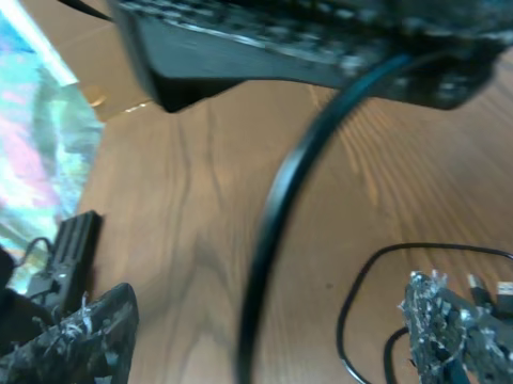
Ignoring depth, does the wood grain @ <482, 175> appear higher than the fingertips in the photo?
Yes.
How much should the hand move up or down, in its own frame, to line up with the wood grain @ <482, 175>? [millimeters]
Down: 72 mm.
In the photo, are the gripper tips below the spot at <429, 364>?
No.
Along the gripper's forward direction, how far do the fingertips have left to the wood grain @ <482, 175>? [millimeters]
~284 mm.
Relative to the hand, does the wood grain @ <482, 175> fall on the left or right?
Right.
